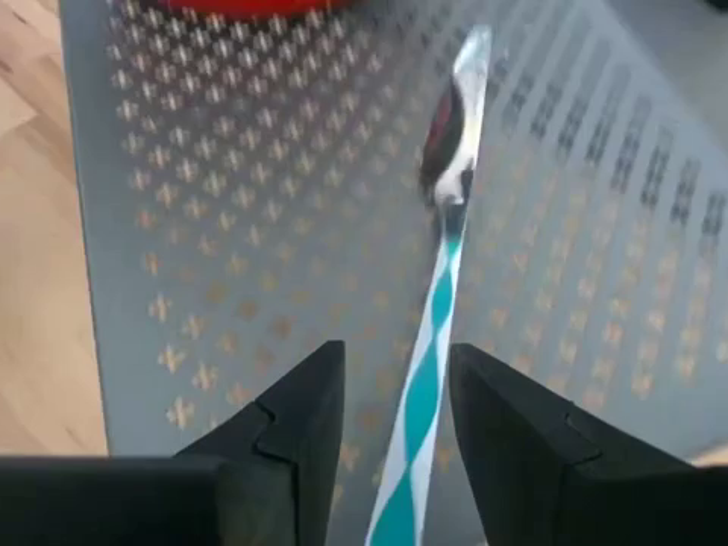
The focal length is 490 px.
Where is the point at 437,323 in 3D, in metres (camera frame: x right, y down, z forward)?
(0.022, 0.015, 0.147)

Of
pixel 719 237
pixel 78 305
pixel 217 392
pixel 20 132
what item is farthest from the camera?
pixel 20 132

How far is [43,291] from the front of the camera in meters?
0.306

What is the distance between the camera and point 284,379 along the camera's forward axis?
0.274 ft

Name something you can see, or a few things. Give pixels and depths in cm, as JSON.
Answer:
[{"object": "knife", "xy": [443, 258], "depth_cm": 15.8}]

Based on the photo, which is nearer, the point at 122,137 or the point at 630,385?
the point at 630,385

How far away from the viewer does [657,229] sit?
0.545ft

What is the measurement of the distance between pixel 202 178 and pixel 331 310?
0.065 meters

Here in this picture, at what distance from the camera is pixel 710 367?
0.478 feet

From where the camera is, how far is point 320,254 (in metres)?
0.156

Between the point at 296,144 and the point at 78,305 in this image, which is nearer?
the point at 296,144

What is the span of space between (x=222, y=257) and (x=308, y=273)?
2.8 cm

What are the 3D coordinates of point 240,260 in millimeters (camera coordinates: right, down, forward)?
(-39, -4, 154)

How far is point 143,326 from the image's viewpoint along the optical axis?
0.143 meters

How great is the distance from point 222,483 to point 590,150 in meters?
0.182

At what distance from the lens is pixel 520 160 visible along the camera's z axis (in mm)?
177

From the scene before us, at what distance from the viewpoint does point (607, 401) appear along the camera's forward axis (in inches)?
5.50

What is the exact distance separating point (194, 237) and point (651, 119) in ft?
0.573
